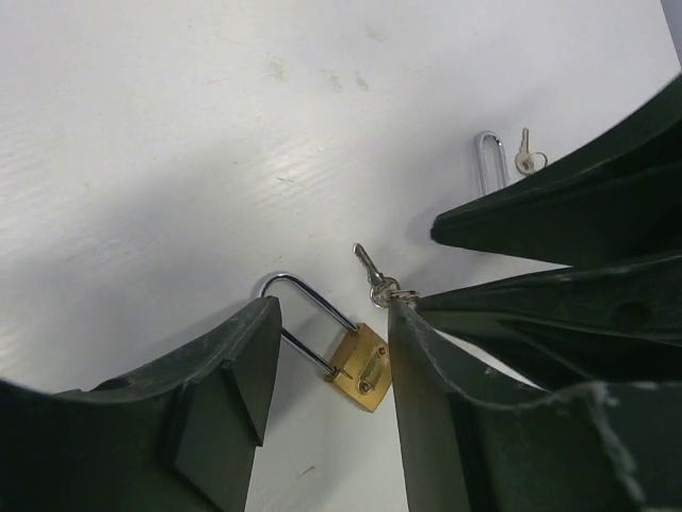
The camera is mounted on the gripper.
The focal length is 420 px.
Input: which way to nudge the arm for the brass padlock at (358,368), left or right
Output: right
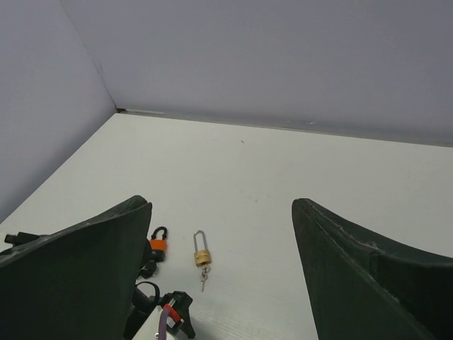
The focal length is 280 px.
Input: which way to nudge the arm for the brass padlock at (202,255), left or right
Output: left
